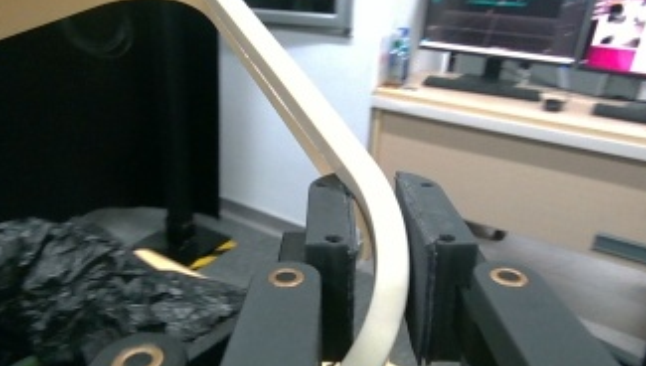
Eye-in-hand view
Work out how far pixel (346,297) is from the camera's viewpoint.
a) 8 cm b) 5 cm c) 12 cm

a)

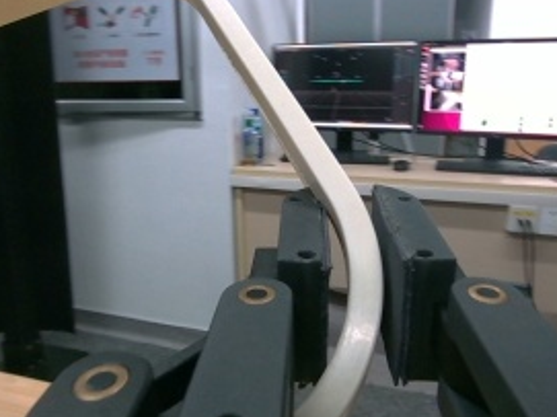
Work out how far the long wooden desk at (451,179) is from the camera's viewpoint.
a) 139 cm b) 214 cm c) 90 cm

a)

